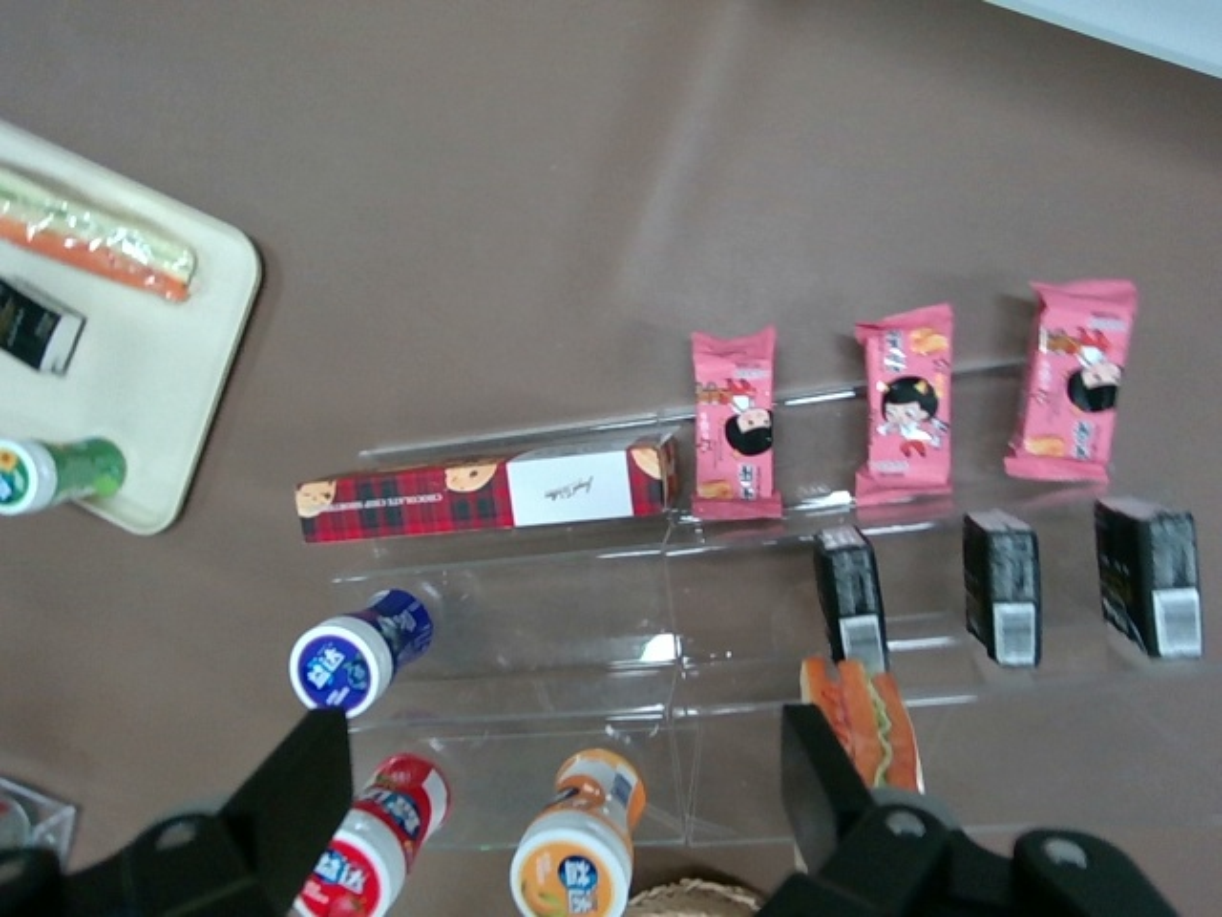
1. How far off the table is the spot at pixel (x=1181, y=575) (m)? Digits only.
0.147
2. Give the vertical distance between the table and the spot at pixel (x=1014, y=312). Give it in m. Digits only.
0.000
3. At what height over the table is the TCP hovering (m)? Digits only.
0.392
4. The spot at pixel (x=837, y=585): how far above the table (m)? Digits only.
0.145
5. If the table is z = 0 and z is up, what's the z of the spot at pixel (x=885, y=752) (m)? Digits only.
0.206
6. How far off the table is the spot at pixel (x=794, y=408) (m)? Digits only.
0.000
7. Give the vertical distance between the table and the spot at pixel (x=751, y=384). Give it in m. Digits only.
0.068
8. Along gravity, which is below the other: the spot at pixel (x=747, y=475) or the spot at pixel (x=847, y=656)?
spot at pixel (x=747, y=475)
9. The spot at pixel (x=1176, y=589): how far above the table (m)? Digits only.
0.146
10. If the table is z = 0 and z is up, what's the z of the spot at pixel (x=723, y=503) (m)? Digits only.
0.061
